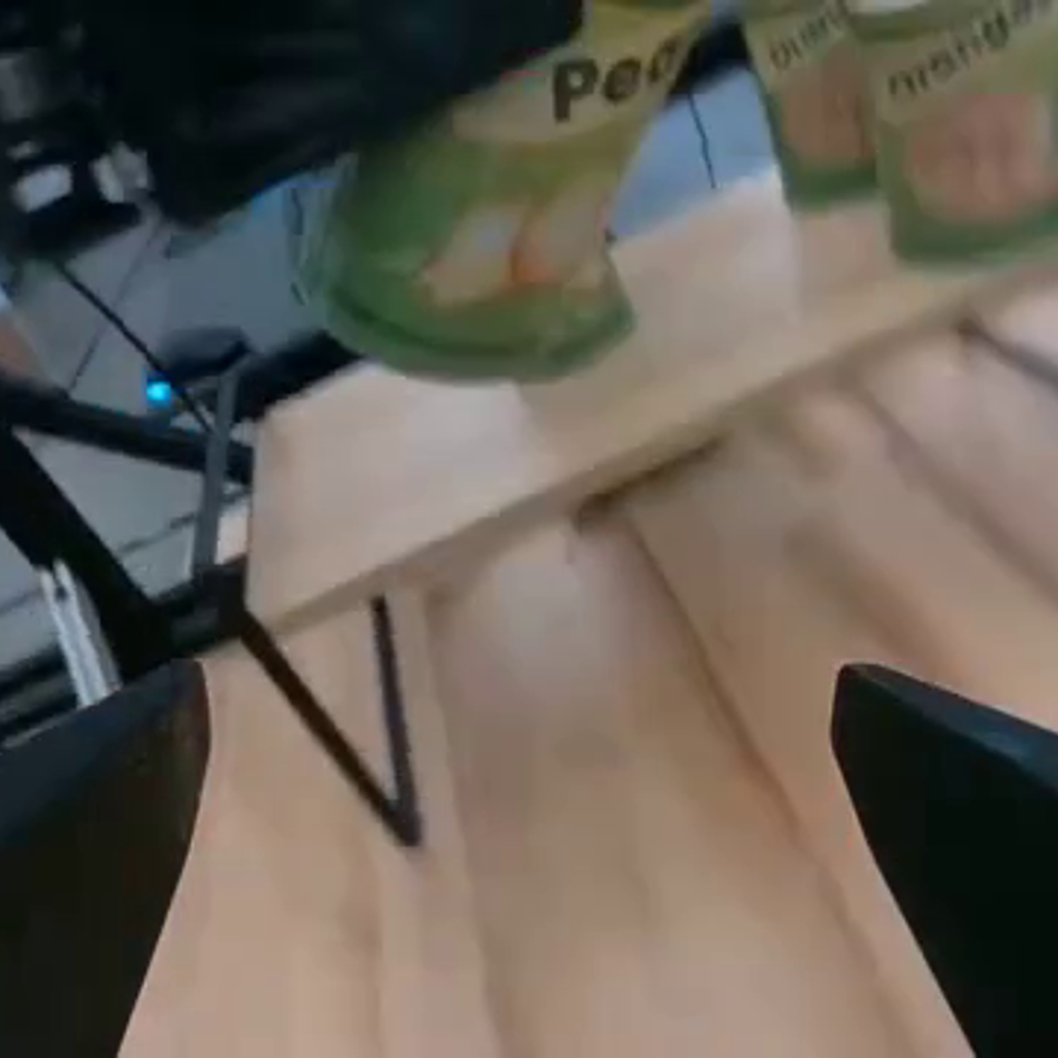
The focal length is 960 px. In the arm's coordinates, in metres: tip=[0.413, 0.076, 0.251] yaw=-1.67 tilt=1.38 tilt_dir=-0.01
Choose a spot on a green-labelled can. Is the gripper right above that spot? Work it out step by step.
Green-labelled can: at (971, 63)
Where the gripper would land: below the image
Gap right in the image ≈ 0.162 m
Gap up in the image ≈ 0.260 m
Image right, in the arm's axes = (cos(yaw), sin(yaw)) = (cos(-1.67), sin(-1.67)) = (-0.099, -0.995)
Image up, in the arm's axes = (-sin(yaw), cos(yaw)) = (0.995, -0.099)
Move = gap right · image right + gap up · image up = 0.162 · (-0.099, -0.995) + 0.260 · (0.995, -0.099) = (0.243, -0.187) m
Goal = tip + move = (0.413, 0.076) + (0.243, -0.187) = (0.656, -0.111) m
Distance to move = √(0.243² + (-0.187)²) = 0.307 m
Lined up (within 0.02 m)? 0.307 ≥ 0.02, so no
